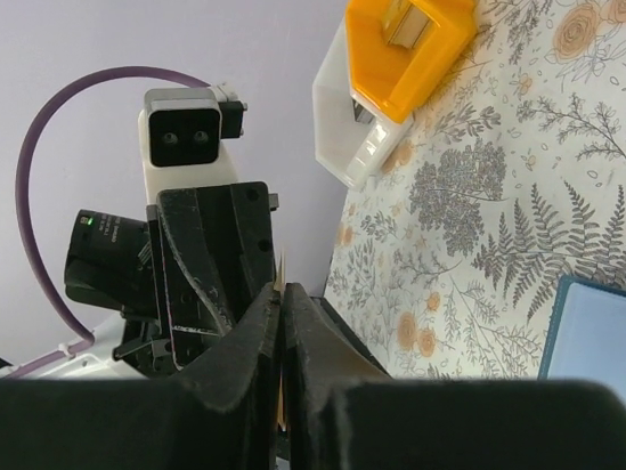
Operator: need distance the surface at (432, 319) to the surface at (457, 59)
I need it in centimetres.
Robot: 25.7 cm
Operator: Depth to the surface at (379, 217), please. I need it in centimetres.
Robot: 61.8 cm
Operator: Depth estimate for the surface at (432, 319), please. I need it in centimetres.
Robot: 46.9 cm
Operator: Between the surface at (241, 62) and the surface at (379, 217), what's the distance (centimetres)?
Robot: 32.3 cm
Operator: With the surface at (538, 102) as zero, what's the depth of the surface at (171, 35) (centimetres)?
Robot: 31.8 cm
